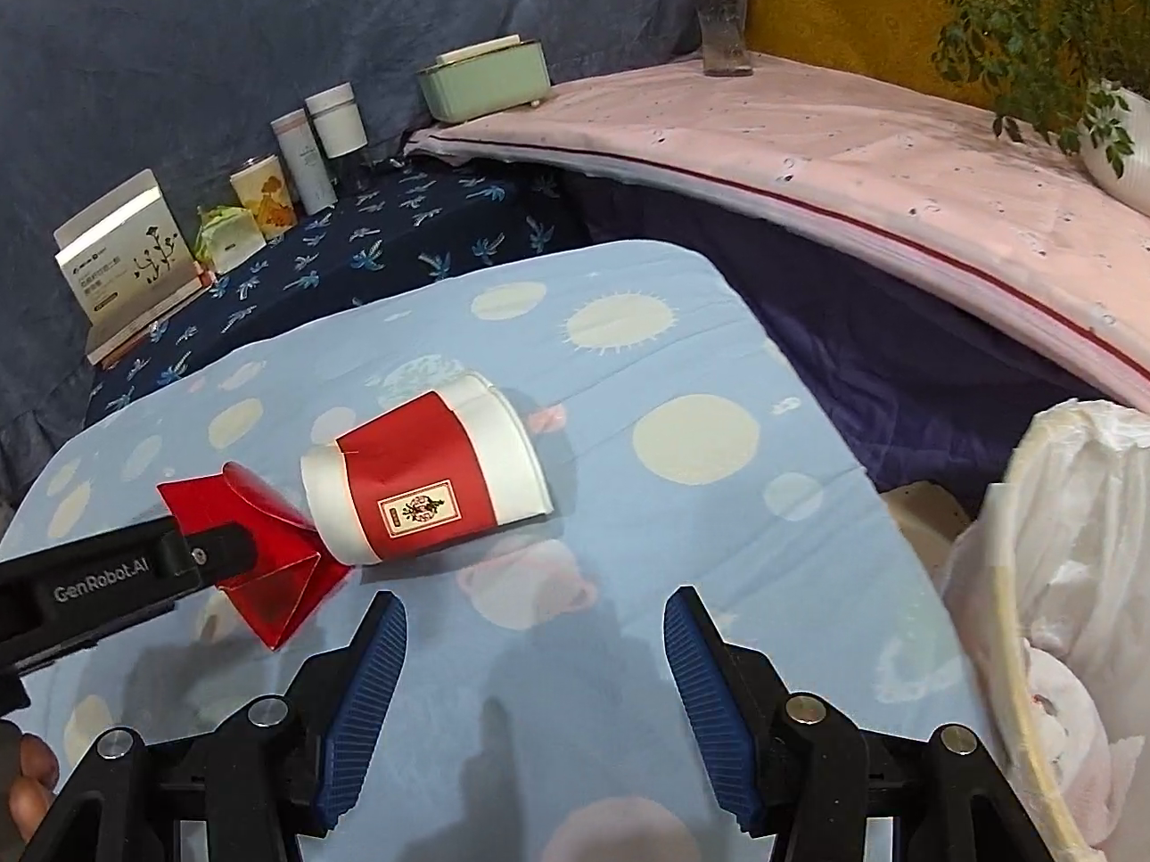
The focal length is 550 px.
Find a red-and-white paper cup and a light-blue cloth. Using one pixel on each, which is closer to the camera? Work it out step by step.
Red-and-white paper cup: pixel (444, 468), depth ~ 19.7 cm
Light-blue cloth: pixel (538, 831), depth ~ 13.8 cm
Comparison: 13.8 < 19.7
Closer to the camera: light-blue cloth
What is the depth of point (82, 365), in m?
0.696
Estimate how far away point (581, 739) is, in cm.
15.6
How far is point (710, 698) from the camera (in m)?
0.087
